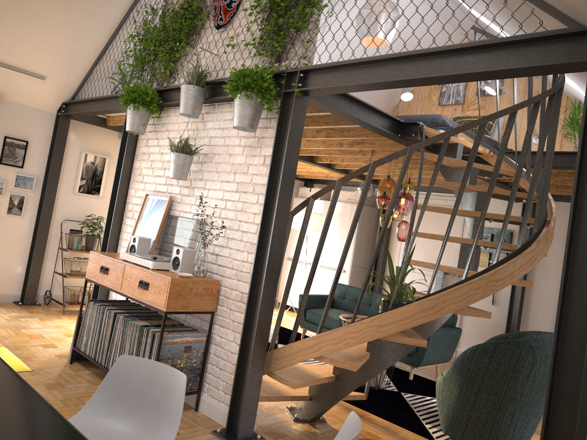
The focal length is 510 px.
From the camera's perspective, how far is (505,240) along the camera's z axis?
7053 millimetres

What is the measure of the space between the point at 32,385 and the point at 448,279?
3.11m

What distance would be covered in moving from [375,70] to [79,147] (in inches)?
190

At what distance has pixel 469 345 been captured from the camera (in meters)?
7.21

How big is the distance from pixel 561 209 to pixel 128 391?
20.9ft

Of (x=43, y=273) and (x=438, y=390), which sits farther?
(x=43, y=273)

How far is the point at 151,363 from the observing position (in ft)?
6.07

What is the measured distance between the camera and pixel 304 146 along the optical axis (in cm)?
592

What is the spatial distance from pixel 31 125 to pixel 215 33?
3.14 meters

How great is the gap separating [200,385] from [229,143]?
72.0 inches

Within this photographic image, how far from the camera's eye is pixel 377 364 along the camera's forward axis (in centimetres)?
356

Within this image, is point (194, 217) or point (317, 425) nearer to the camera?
point (317, 425)

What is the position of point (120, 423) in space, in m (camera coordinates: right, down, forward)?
(-0.61, 0.80, 1.79)

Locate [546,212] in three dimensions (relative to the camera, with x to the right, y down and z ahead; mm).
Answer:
(1869, 107, 3759)

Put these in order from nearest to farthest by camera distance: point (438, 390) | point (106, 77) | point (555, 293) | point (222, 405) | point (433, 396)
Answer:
point (222, 405)
point (438, 390)
point (433, 396)
point (106, 77)
point (555, 293)

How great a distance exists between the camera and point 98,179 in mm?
6802

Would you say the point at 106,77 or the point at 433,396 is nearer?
the point at 433,396

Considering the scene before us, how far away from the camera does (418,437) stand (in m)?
3.91

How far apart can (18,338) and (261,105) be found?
328 centimetres

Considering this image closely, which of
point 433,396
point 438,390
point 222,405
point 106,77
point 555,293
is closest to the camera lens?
point 222,405

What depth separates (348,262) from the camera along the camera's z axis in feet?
26.8

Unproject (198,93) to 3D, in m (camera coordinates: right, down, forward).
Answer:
(-0.76, -0.84, 4.07)

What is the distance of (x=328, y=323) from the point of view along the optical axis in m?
6.39
